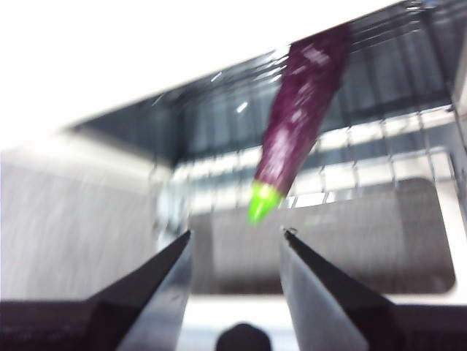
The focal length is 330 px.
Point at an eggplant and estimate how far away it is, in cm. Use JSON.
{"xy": [317, 58], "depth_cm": 20.7}
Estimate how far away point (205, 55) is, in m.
0.148
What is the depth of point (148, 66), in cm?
16.3
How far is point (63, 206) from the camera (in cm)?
47.5
